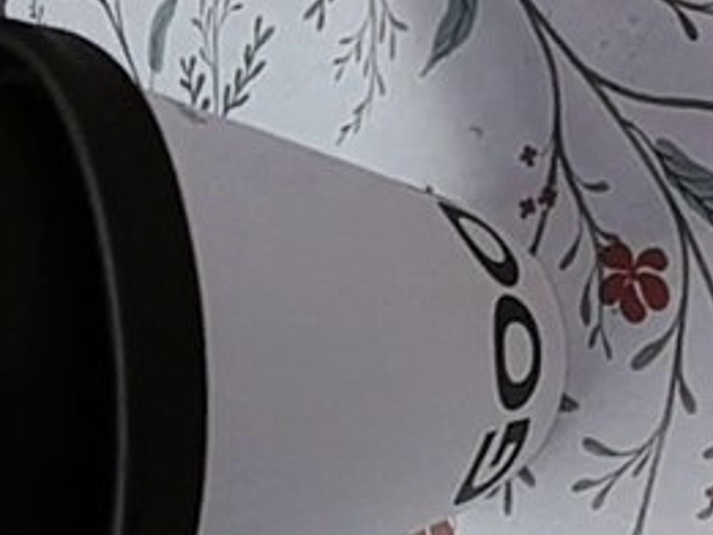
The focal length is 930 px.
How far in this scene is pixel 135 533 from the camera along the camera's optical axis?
8.3 cm

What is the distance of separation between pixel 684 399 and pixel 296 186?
0.09 meters

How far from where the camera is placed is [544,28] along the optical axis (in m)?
0.18

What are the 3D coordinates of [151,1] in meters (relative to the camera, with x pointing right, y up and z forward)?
(-0.062, 0.080, 0.269)

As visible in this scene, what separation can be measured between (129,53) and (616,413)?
0.18 m

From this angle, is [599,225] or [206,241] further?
[599,225]

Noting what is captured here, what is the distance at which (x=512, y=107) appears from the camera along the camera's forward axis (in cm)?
18.7

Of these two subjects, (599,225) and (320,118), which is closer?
(599,225)

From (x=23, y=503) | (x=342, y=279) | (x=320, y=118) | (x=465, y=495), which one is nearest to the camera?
(x=23, y=503)

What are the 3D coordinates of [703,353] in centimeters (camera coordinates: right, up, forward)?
(6.2, -1.5, 15.8)

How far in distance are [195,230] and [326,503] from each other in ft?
0.12

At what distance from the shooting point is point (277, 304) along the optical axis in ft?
0.33

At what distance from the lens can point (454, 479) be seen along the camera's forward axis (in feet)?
0.46

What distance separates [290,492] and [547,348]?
0.08 meters

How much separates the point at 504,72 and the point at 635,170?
3.7 cm

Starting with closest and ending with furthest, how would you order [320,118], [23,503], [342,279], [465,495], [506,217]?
[23,503] → [342,279] → [465,495] → [506,217] → [320,118]

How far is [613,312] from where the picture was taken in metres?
0.17

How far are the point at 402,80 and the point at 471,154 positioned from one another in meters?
0.03

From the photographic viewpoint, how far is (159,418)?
8.4 cm

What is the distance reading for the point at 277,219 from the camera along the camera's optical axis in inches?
4.25

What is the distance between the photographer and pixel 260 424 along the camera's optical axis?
96 millimetres

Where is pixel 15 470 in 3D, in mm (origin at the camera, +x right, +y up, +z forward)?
(-33, -19, 83)

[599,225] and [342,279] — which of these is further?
[599,225]
